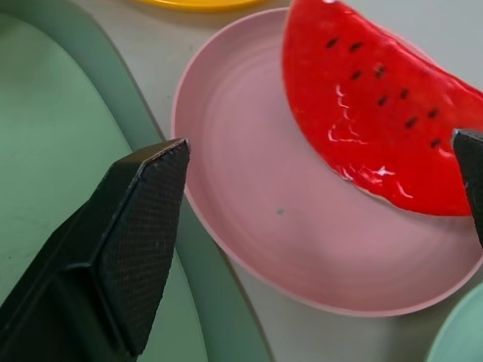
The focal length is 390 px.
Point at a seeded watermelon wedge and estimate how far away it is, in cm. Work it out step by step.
Position in the image: (375, 107)
Edge pixels: (365, 190), (443, 70)
Size in pixels = √((443 − 365)² + (190 − 70)²) = 143 px
Actual size ≈ 7.8 cm
Depth = focal length × actual size / size in pixels = 390 × 7.8 / 143 = 21.3 cm
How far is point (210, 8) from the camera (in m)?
0.262
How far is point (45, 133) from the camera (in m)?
0.196
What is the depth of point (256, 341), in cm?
16.8
